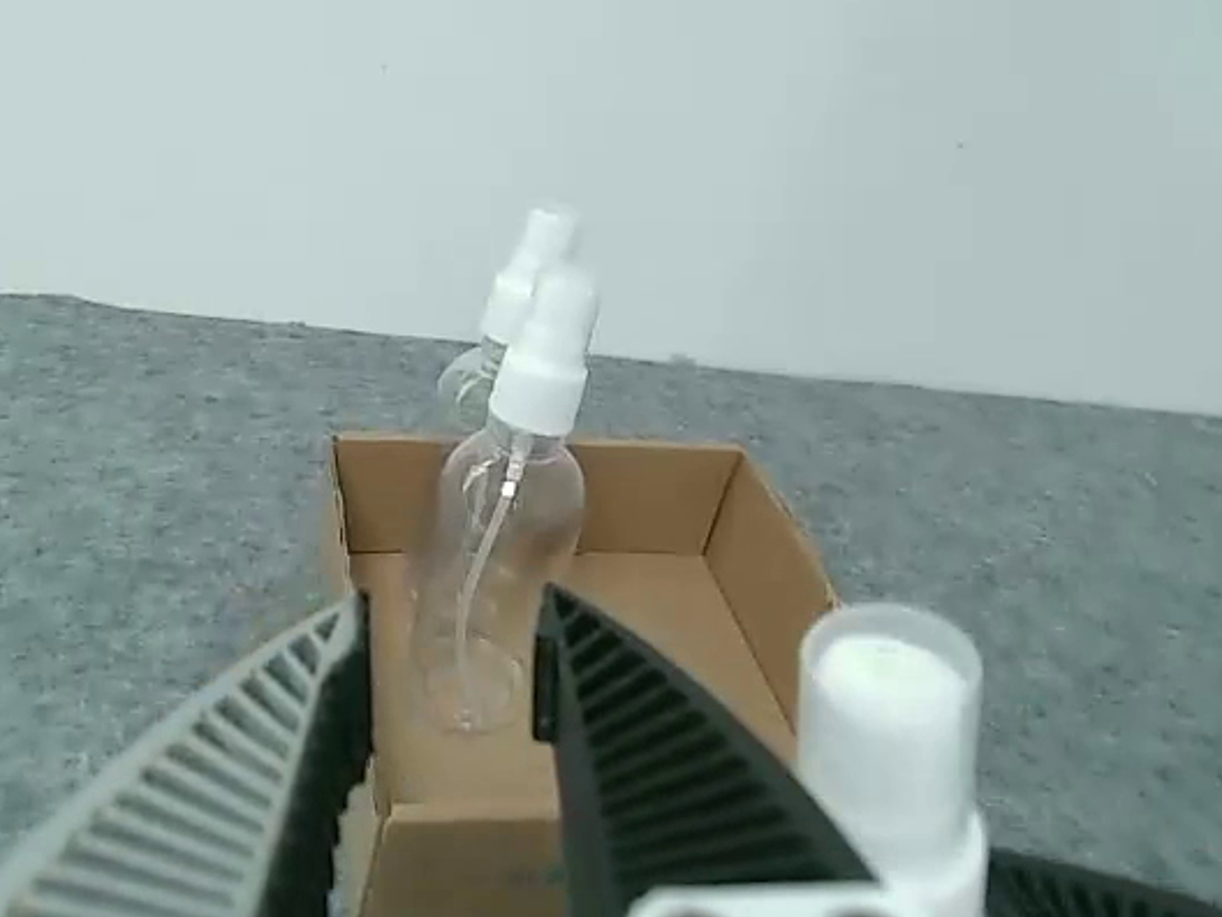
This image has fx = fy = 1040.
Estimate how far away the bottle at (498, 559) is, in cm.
30.8
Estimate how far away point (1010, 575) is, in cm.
41.9
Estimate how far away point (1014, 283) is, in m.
0.521
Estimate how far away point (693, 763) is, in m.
0.090
